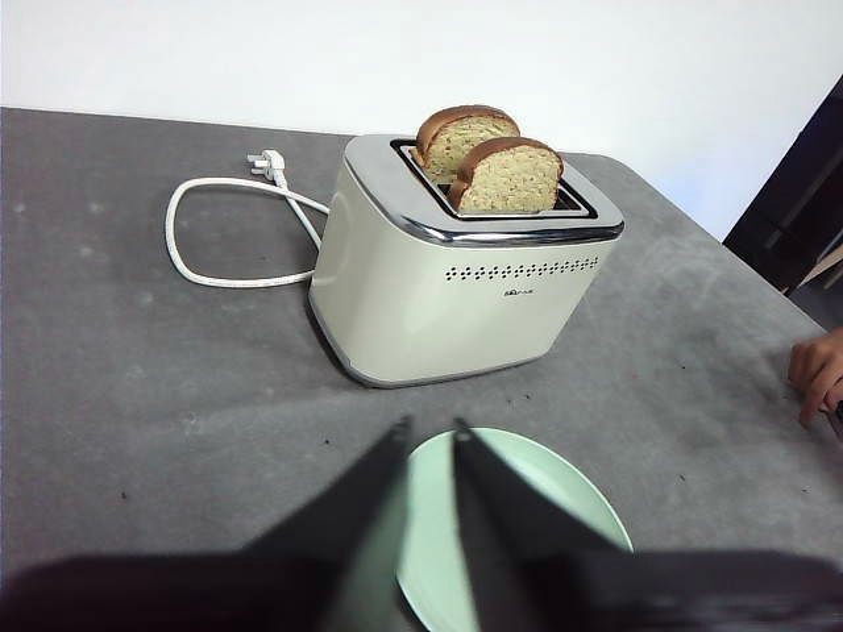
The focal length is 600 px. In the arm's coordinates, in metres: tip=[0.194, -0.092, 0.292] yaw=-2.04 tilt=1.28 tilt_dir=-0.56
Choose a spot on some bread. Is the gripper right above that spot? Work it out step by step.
Bread: pixel (511, 179)
Where the gripper would land: below the image
Error right in the image ~ 0.093 m
Error up in the image ~ 0.358 m
Image right, in the arm's axes = (cos(yaw), sin(yaw)) = (cos(-2.04), sin(-2.04)) = (-0.452, -0.892)
Image up, in the arm's axes = (-sin(yaw), cos(yaw)) = (0.892, -0.452)
Move = error right * image right + error up * image up = 0.093 * (-0.452, -0.892) + 0.358 * (0.892, -0.452) = (0.277, -0.245) m
New position = tip + move = (0.194, -0.092) + (0.277, -0.245) = (0.471, -0.337) m
Distance to move = sqrt(0.277**2 + (-0.245)**2) = 0.370 m
Lined up (within 0.02 m)? 0.370 >= 0.02, so no
